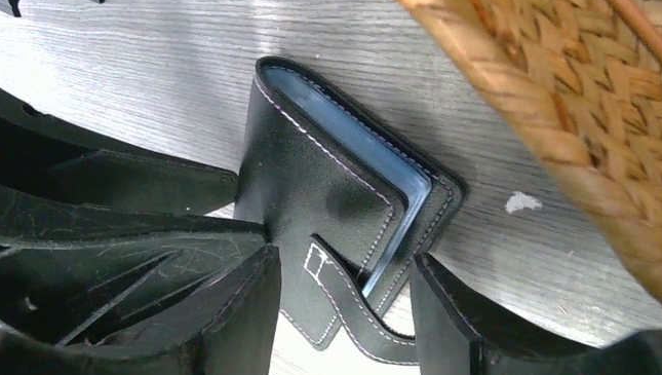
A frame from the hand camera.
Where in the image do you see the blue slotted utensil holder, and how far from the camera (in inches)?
No blue slotted utensil holder in view
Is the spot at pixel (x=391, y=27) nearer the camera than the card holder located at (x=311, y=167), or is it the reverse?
spot at pixel (x=391, y=27)
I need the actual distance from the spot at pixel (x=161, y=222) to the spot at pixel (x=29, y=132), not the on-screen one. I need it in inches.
2.1
